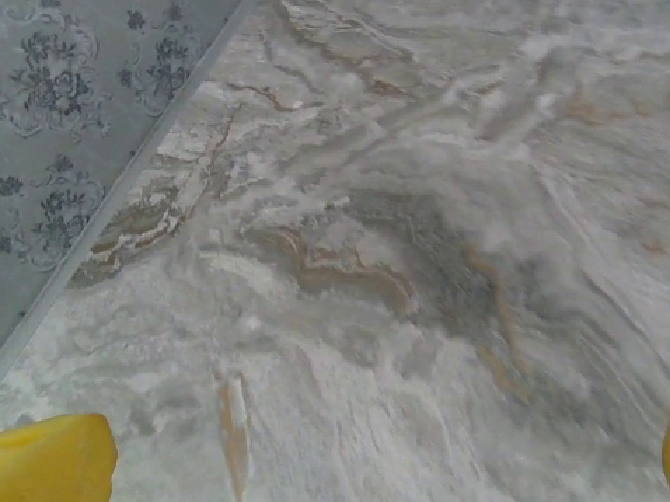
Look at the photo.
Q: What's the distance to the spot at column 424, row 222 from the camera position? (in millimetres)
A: 249
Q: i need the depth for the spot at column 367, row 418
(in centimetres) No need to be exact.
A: 22
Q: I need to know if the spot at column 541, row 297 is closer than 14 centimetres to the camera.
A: No.
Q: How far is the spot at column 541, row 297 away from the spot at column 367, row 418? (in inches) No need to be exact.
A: 3
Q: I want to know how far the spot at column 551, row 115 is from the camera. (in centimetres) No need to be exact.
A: 25
